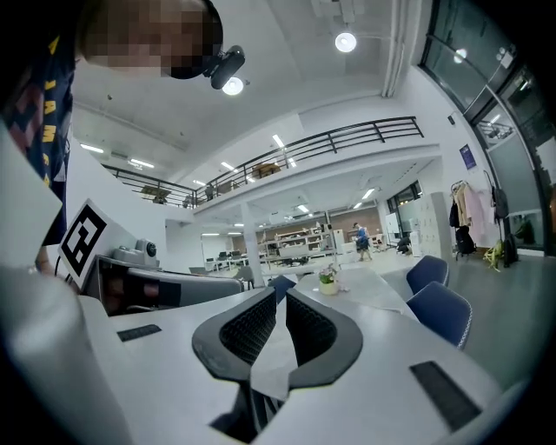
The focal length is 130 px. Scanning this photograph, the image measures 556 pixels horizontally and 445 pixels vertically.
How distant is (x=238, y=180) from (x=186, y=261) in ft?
13.214

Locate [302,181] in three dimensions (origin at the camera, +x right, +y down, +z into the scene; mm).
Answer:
(538, -1034, 2956)

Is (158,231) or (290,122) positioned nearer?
(158,231)

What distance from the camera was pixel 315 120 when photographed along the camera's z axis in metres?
3.200

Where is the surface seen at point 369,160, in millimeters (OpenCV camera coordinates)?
(1991, -1446, 2410)

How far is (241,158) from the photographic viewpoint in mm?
5828

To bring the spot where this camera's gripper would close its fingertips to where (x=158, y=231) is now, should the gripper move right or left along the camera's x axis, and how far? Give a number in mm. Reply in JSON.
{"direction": "left", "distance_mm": 2418}

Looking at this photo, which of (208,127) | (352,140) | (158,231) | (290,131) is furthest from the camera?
(290,131)

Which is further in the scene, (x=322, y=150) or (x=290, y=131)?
(x=290, y=131)

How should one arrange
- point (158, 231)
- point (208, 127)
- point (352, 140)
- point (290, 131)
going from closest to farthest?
1. point (158, 231)
2. point (352, 140)
3. point (208, 127)
4. point (290, 131)

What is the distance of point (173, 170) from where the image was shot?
5.248 metres

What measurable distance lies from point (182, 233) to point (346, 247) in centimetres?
693.7

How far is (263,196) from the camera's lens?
3.368 meters

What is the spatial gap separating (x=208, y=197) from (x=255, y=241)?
278.7 centimetres

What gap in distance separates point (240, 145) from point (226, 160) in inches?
45.59

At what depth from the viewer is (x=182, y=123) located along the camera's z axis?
3.326 meters

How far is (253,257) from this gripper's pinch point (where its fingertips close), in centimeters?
338.2

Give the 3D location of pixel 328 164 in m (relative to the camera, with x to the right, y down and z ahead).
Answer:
(1.107, -1.373, 2.714)

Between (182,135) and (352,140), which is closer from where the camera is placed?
(352,140)

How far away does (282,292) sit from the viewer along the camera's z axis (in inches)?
38.75

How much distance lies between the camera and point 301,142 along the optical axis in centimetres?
312.6

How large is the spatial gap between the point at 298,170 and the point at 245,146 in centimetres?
366.2

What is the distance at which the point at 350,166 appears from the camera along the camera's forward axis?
8.427 feet

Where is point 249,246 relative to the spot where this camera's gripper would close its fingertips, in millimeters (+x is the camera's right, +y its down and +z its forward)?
(-779, 495, 3283)

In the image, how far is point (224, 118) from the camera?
3.509 meters

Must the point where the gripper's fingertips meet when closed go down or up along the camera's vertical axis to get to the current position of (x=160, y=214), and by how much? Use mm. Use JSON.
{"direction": "up", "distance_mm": 288}

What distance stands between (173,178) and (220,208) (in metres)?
4.438
